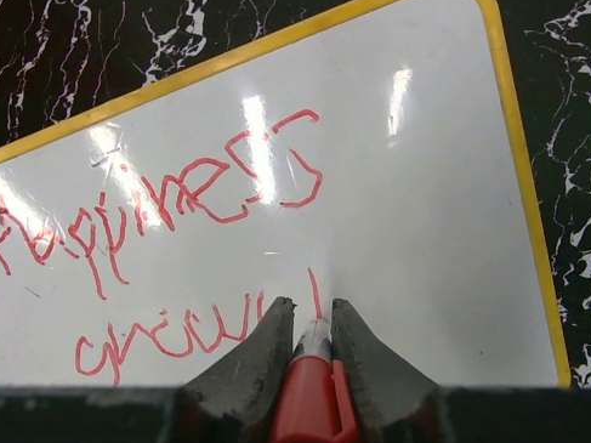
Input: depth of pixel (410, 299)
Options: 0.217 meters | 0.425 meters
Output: 0.217 meters
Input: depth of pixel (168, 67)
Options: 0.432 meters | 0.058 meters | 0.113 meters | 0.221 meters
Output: 0.432 meters
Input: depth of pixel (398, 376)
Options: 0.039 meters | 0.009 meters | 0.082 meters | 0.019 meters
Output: 0.082 meters
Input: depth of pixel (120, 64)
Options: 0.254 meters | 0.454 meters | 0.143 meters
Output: 0.454 meters
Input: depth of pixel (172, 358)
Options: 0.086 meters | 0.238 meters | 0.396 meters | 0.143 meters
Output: 0.238 meters
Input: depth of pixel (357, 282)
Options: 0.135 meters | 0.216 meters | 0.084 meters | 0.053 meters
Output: 0.216 meters
